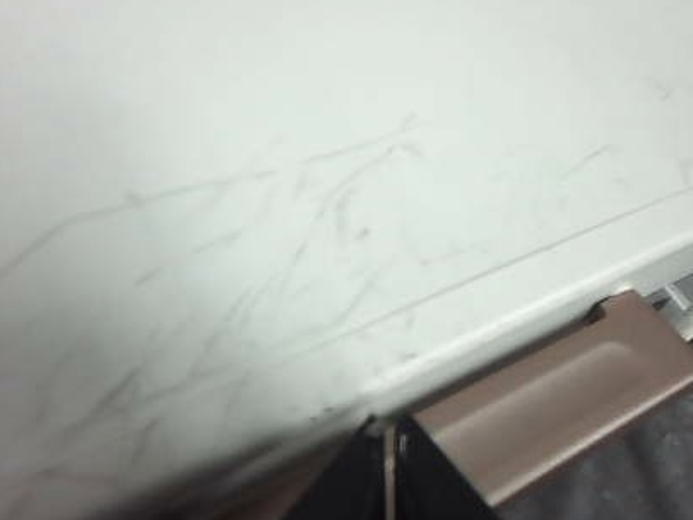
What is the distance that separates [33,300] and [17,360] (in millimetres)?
12

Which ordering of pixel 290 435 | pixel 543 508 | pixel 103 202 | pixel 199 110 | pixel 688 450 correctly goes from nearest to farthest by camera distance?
pixel 290 435
pixel 103 202
pixel 199 110
pixel 543 508
pixel 688 450

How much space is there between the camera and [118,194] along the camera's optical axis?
0.163 m

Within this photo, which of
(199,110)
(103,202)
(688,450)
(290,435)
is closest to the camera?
(290,435)

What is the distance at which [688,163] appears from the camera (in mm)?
202

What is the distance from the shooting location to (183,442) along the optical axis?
0.439 feet

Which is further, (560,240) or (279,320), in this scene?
(560,240)

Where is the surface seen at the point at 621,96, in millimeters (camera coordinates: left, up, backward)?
(-77, 46, -213)

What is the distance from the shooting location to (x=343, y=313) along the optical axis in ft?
0.506

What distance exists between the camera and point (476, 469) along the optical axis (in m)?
0.153

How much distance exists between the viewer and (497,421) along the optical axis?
160 millimetres

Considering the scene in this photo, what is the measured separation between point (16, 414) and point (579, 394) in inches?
4.38

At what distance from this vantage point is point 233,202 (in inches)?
6.54

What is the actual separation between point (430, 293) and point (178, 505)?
6.3 cm

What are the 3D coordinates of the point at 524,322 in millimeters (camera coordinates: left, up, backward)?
(-38, -13, -164)

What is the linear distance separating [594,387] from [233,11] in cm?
13.0

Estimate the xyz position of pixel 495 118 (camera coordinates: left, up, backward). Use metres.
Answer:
(-0.038, 0.036, -0.197)

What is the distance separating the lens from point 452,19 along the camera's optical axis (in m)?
0.219

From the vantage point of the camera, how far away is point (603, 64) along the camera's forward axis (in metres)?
0.220

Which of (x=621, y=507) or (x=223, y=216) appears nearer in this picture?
(x=223, y=216)

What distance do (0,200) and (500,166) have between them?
11.0 centimetres

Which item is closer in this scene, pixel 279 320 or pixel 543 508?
pixel 279 320
